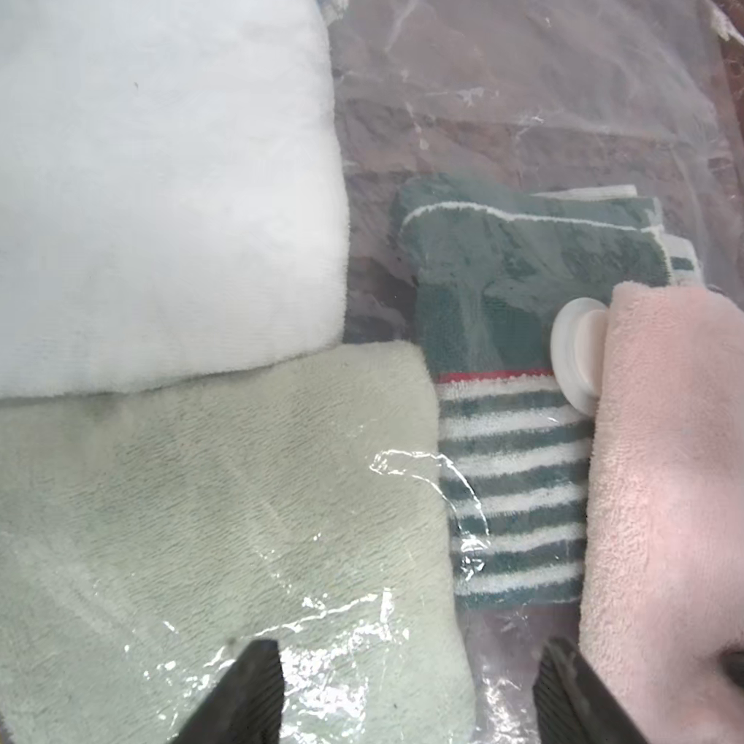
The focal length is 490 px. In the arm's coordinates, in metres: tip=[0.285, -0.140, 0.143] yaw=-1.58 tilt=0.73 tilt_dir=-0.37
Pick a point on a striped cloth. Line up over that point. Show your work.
Striped cloth: at (507, 252)
Going straight down, the gripper lands at: (332, 582)
Error right in the picture ≈ 0.077 m
Error up in the picture ≈ 0.134 m
Picture right, in the arm's axes = (cos(yaw), sin(yaw)) = (cos(-1.58), sin(-1.58)) = (-0.009, -1.000)
Picture up, in the arm's axes = (-sin(yaw), cos(yaw)) = (1.000, -0.009)
Move = error right × picture right + error up × picture up = 0.077 × (-0.009, -1.000) + 0.134 × (1.000, -0.009) = (0.133, -0.078) m
Target = tip + move = (0.285, -0.140) + (0.133, -0.078) = (0.418, -0.218) m
Distance to move = √(0.133² + (-0.078)²) = 0.154 m
Lined up before moving (within 0.02 m)? 0.154 ≥ 0.02, so no
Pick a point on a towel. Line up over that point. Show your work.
Towel: at (702, 583)
Going straight down, the gripper lands at: (332, 582)
Error right in the picture ≈ 0.146 m
Error up in the picture ≈ -0.003 m
Picture right, in the arm's axes = (cos(yaw), sin(yaw)) = (cos(-1.58), sin(-1.58)) = (-0.009, -1.000)
Picture up, in the arm's axes = (-sin(yaw), cos(yaw)) = (1.000, -0.009)
Move = error right × picture right + error up × picture up = 0.146 × (-0.009, -1.000) + (-0.003) × (1.000, -0.009) = (-0.004, -0.146) m
Target = tip + move = (0.285, -0.140) + (-0.004, -0.146) = (0.281, -0.286) m
Distance to move = √((-0.004)² + (-0.146)²) = 0.146 m
Lined up before moving (within 0.02 m)? 0.146 ≥ 0.02, so no
